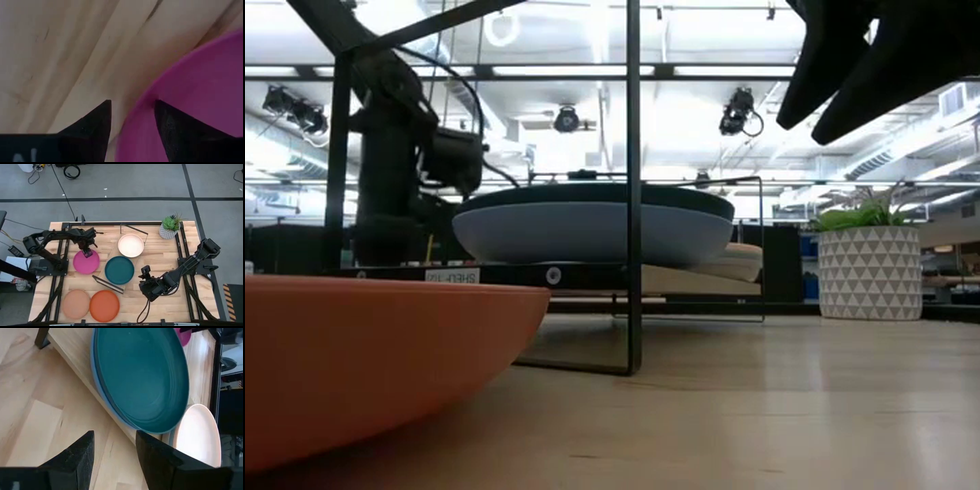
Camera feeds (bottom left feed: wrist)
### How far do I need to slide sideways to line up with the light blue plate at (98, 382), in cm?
About 1.6cm left.

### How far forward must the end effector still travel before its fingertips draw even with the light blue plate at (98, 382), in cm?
Around 6.8cm to go.

